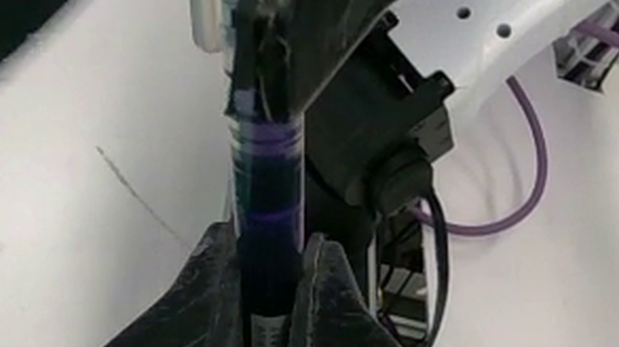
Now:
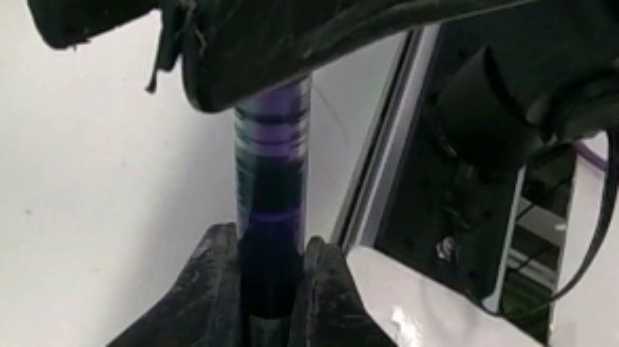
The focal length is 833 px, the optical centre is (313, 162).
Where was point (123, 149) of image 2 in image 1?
out of view
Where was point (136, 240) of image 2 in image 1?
out of view
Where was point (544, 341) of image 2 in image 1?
out of view
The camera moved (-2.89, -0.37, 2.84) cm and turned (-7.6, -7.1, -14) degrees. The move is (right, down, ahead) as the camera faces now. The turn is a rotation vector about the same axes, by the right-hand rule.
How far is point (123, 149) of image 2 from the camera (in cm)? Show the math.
Match in image 1: out of view, so can't triangulate
Estimated depth ≈ 40.8 cm
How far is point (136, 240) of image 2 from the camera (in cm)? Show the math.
Match in image 1: out of view, so can't triangulate
Estimated depth ≈ 39.0 cm
